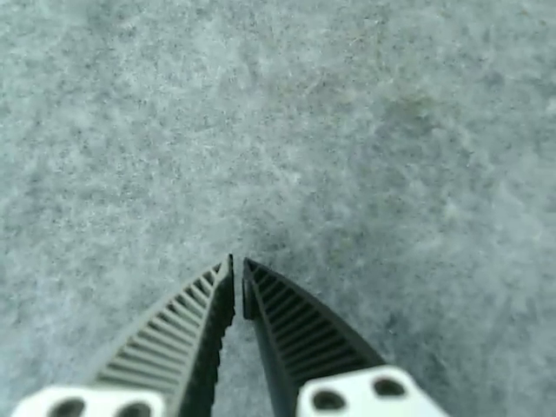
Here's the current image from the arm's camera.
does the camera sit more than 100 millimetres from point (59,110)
yes
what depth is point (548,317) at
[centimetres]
14.6 centimetres
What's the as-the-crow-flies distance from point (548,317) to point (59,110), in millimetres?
213 millimetres
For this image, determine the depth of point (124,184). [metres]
0.162 metres
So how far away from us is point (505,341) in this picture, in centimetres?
14.5 centimetres
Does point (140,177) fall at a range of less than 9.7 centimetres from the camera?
no
